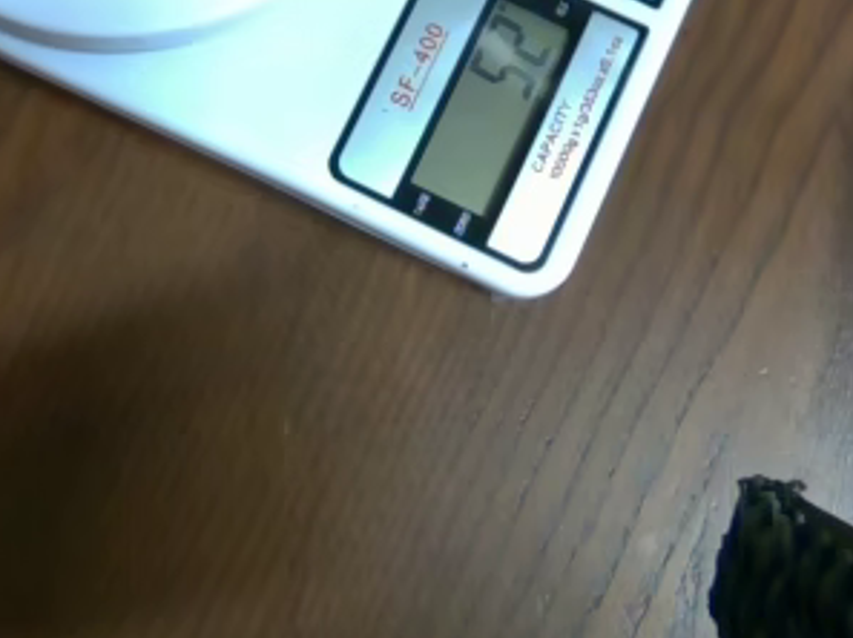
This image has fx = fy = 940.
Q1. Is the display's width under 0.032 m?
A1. yes

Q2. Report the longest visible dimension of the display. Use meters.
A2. about 0.050 m

